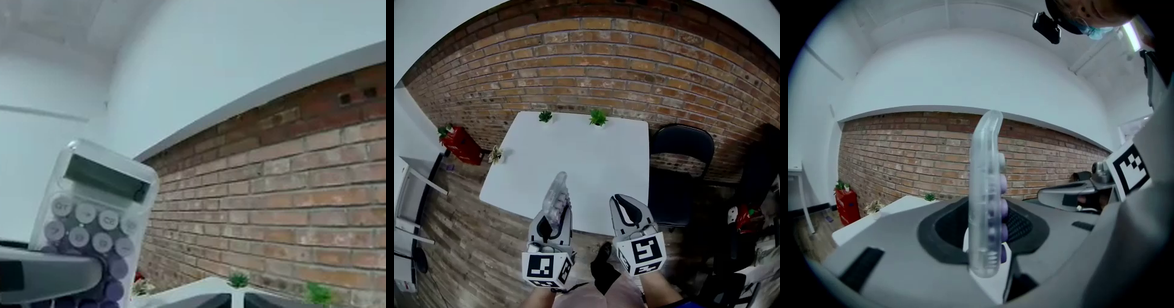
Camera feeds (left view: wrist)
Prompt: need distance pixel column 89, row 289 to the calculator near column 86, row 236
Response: 4.3 cm.

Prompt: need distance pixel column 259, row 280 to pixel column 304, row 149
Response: 48.8 cm.

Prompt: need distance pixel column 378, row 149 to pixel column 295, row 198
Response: 28.3 cm.

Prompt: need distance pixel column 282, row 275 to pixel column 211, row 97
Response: 68.7 cm.

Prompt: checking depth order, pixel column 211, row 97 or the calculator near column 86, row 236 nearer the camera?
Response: The calculator near column 86, row 236.

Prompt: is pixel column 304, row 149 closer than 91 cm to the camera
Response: Yes.

